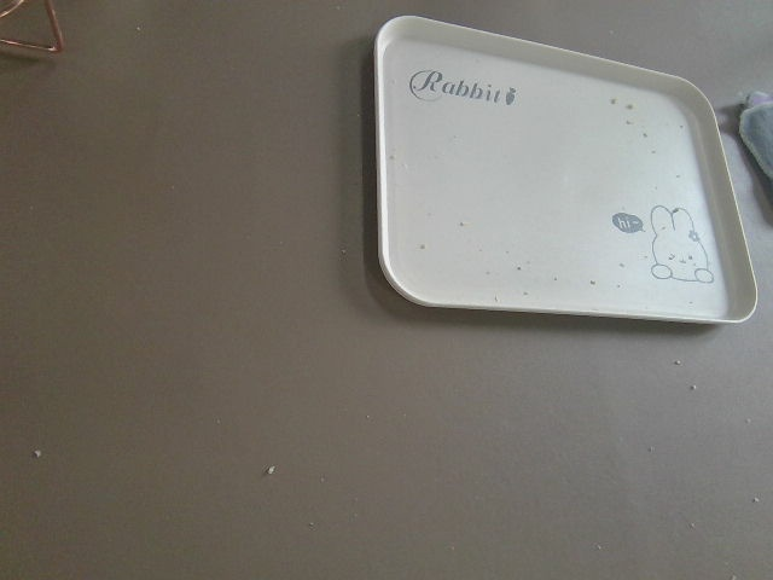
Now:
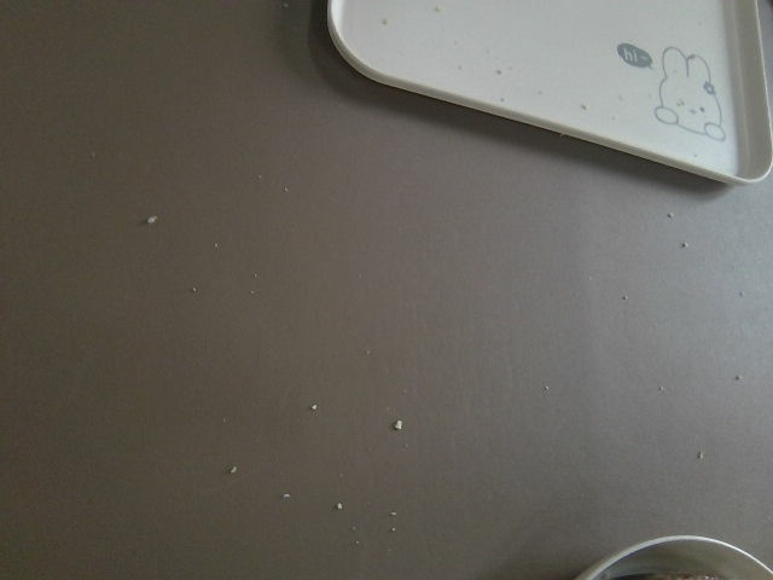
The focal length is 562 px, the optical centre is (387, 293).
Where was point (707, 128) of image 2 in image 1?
[697, 274]
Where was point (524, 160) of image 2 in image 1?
[551, 342]
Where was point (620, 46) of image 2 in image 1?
[614, 217]
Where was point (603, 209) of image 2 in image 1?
[621, 371]
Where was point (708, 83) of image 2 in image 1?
[692, 232]
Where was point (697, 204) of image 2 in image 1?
[699, 347]
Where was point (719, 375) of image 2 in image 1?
[739, 500]
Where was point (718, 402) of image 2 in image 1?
[741, 526]
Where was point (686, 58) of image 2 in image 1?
[671, 212]
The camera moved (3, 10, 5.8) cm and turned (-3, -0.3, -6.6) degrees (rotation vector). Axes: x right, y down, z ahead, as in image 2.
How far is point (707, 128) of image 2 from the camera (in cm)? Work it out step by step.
Match in image 1: (697, 274)
Lens distortion: small
Corrected for the turn = (697, 274) rotated by (3, 0.3, 6.6) degrees = (703, 281)
Disparity in y = 281 - 128 = 153 px
Pixels from centre = 281 - 293 = -12 px
Depth = (focal length · move down - pixels from centre · move ahead) / disparity = (562 · 10 - (-12) · 5.8) / 153 = (5620 - (-69.6)) / 153 = 5689.6 / 153 = 37.2 cm
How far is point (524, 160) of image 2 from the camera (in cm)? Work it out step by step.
Match in image 1: (551, 342)
Lens distortion: small
Corrected for the turn = (551, 342) rotated by (3, 0.3, 6.6) degrees = (549, 331)
Disparity in y = 331 - 160 = 171 px
Pixels from centre = 331 - 293 = 38 px
Depth = (focal length · move down - pixels from centre · move ahead) / disparity = (562 · 10 - 38 · 5.8) / 171 = (5620 - 220.4) / 171 = 5399.6 / 171 = 31.6 cm
